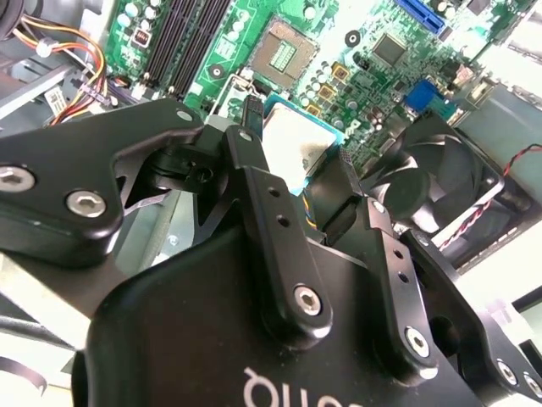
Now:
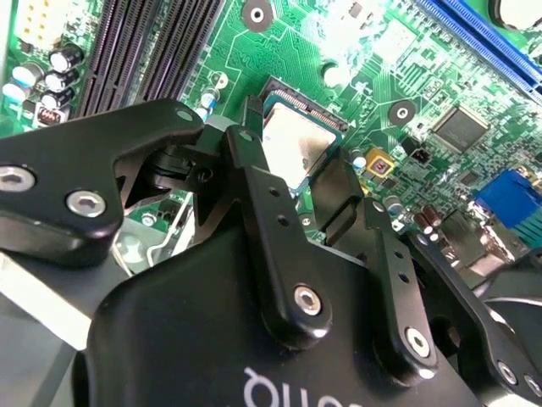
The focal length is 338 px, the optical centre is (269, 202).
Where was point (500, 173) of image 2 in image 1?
[419, 82]
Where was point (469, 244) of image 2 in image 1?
[398, 126]
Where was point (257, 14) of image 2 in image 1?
out of view
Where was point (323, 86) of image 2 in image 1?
[305, 20]
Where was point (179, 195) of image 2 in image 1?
[213, 96]
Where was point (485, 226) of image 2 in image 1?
hidden
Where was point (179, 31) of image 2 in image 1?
out of view
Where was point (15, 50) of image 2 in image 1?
out of view
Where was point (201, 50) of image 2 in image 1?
out of view
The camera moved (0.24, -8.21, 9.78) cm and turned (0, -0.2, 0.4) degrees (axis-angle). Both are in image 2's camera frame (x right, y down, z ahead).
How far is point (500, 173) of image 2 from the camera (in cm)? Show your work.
In image 1: (419, 82)
Lens distortion: small
Without the rotation = (419, 82) rotated by (0, 0.2, -0.4) degrees = (420, 81)
Disparity in y = 81 - 173 = -92 px
Pixels from centre = 81 - 202 = -121 px
Depth = (focal length * move down - pixels from centre * move ahead) / disparity = (338 * (-8.21) - (-121) * 9.78) / (-92) = (-2774.98 - (-1183.38)) / (-92) = -1591.6 / (-92) = 17.3 cm
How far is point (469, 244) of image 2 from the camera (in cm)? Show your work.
In image 1: (398, 126)
Lens distortion: small
Without the rotation = (398, 126) rotated by (0, 0.2, -0.4) degrees = (399, 125)
Disparity in y = 125 - 244 = -119 px
Pixels from centre = 125 - 202 = -77 px
Depth = (focal length * move down - pixels from centre * move ahead) / disparity = (338 * (-8.21) - (-77) * 9.78) / (-119) = (-2774.98 - (-753.06)) / (-119) = -2021.92 / (-119) = 17.0 cm
